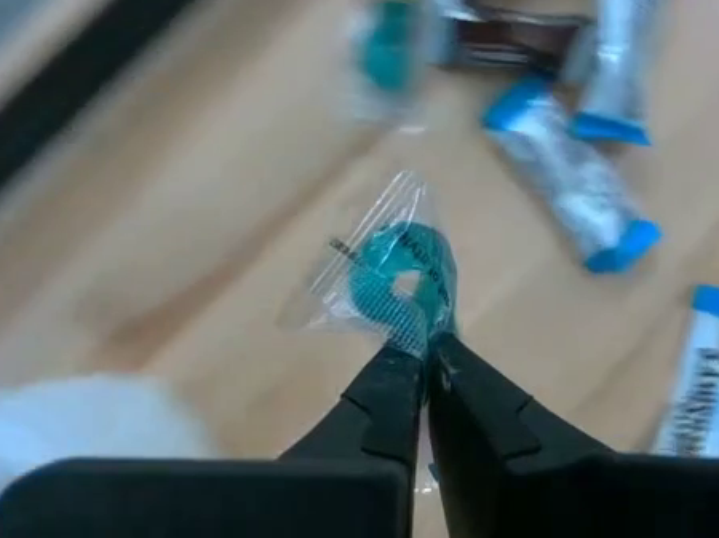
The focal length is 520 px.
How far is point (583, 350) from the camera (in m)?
0.241
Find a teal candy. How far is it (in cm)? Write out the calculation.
Location: (385, 56)
Edges: (363, 45), (409, 45)
Apparent size = 409 - 363 = 46 px
Actual size: about 2.0 cm
Distance from the camera = focal length * actual size / apparent size = 520 * 2.0 / 46 = 22.6 cm
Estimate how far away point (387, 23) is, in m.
0.218
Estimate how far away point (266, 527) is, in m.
0.035
